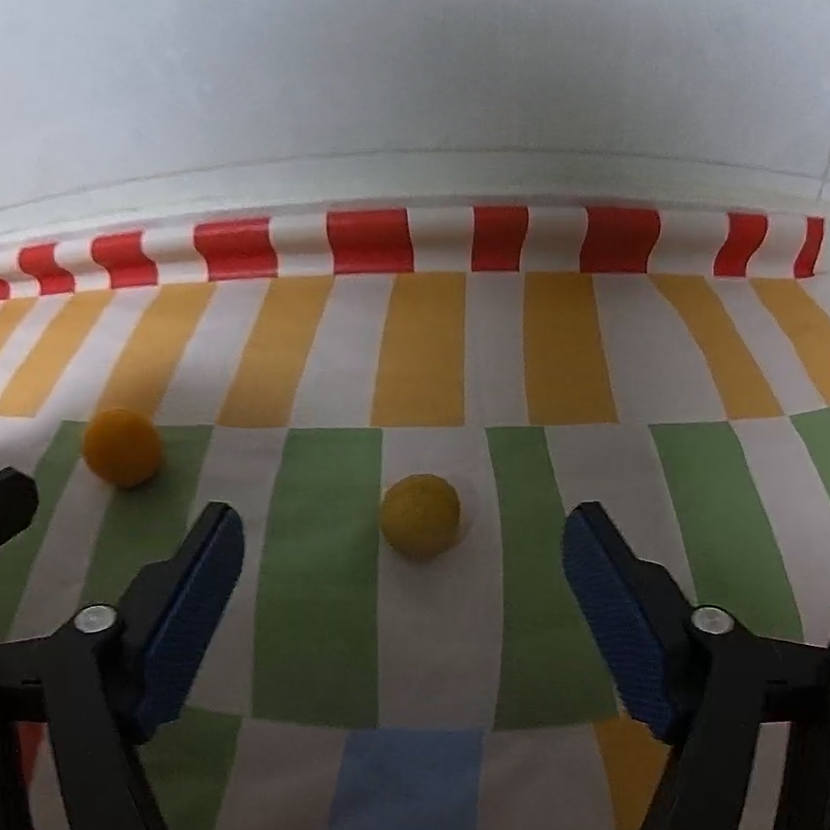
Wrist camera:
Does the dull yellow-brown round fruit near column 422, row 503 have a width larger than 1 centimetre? Yes.
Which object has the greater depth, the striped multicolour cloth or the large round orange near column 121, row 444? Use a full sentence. Between the striped multicolour cloth and the large round orange near column 121, row 444, the greater distance from the camera belongs to the large round orange.
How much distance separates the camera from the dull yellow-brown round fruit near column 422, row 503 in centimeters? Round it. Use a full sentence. The distance between the lens and the dull yellow-brown round fruit near column 422, row 503 is 16 centimetres.
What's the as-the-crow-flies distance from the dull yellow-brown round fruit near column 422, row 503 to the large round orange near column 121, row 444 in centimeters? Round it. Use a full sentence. The vector from the dull yellow-brown round fruit near column 422, row 503 to the large round orange near column 121, row 444 has a length of 11 centimetres.
